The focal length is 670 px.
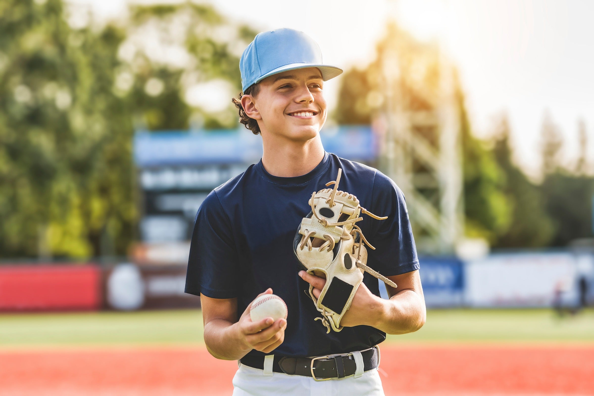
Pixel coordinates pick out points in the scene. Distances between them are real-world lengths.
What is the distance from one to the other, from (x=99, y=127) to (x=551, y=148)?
160ft

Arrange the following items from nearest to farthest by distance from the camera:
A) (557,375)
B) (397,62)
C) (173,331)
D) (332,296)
(332,296) → (557,375) → (173,331) → (397,62)

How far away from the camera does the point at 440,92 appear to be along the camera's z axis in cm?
2375

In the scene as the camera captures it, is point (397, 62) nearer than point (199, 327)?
No

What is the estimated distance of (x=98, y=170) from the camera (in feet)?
97.7

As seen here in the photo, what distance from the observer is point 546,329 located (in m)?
14.0

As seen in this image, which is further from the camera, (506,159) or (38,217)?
(506,159)

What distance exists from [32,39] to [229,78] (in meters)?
11.4

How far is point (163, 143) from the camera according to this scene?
19.4 meters

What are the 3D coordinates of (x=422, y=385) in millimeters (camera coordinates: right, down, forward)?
(1598, 2382, 8531)

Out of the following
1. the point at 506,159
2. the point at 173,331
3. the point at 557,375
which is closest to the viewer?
the point at 557,375

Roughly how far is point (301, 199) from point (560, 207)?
58920mm

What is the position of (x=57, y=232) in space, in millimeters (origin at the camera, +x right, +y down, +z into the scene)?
(-13387, 1940, 37406)

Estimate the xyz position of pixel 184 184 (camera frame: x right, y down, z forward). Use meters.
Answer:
(-3.20, -0.40, 18.97)

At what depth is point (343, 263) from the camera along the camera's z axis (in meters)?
2.10

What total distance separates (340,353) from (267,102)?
89 cm

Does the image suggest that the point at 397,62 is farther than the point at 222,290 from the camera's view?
Yes

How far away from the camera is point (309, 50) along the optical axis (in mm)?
2268

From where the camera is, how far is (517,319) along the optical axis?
15.6m

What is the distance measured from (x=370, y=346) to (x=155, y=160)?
17.5 m

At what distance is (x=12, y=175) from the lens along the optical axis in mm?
26797

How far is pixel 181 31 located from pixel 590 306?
2671 centimetres

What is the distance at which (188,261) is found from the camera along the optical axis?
2.43 metres
